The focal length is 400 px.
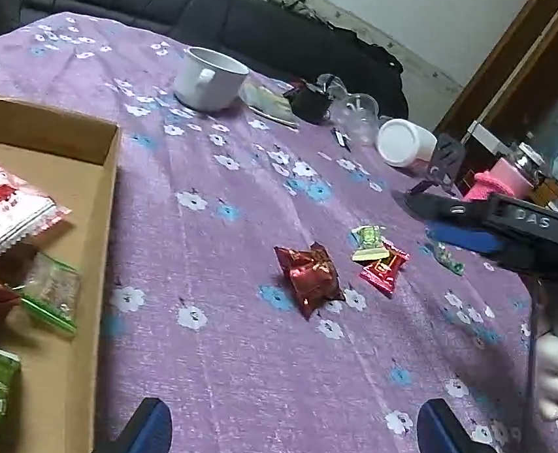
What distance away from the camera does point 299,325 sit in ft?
0.882

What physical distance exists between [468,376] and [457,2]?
6.643 ft

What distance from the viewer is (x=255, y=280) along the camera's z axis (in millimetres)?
286

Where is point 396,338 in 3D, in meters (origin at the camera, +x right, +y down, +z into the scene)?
(0.096, 0.089, 0.310)

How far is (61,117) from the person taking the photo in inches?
10.94

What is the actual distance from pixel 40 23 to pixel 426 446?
757mm

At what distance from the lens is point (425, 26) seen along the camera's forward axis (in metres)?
1.778

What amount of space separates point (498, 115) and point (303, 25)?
0.940 meters

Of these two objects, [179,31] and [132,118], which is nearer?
[132,118]

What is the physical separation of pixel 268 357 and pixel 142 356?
0.256 ft

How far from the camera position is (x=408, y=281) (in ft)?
1.302

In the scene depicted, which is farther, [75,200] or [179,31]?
[179,31]

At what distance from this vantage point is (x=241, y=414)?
0.192 m

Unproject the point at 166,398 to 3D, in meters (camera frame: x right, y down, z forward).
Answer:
(-0.056, 0.083, 0.180)

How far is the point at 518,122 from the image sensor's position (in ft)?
5.255

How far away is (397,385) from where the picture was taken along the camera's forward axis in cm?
26.6

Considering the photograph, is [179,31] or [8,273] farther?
[179,31]
